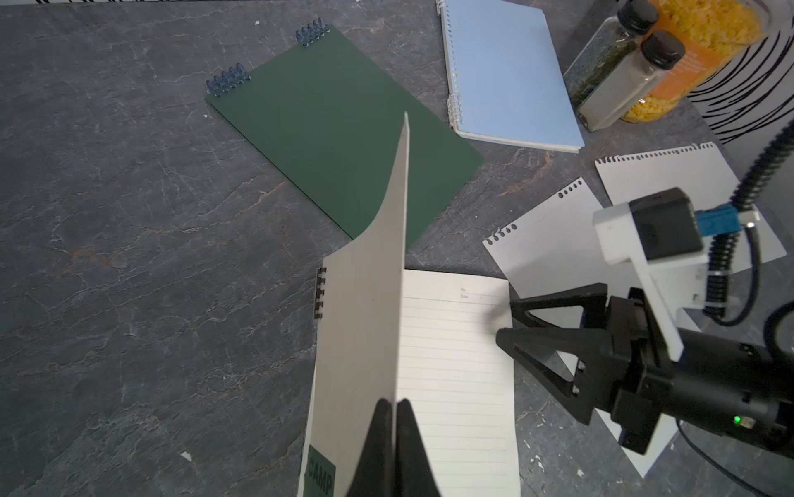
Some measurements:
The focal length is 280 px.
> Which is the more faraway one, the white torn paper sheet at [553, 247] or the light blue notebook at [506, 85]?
light blue notebook
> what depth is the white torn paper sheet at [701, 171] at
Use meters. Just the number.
0.417
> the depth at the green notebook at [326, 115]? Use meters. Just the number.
0.321
